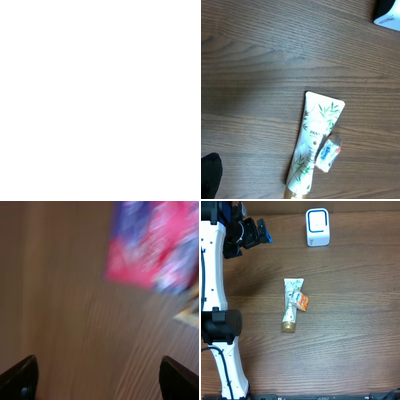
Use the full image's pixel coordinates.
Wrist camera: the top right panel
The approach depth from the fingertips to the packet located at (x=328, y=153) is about 17.6 cm.
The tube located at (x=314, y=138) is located 22.6 cm from the end effector's fingertips.
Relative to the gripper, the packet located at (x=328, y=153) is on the right.
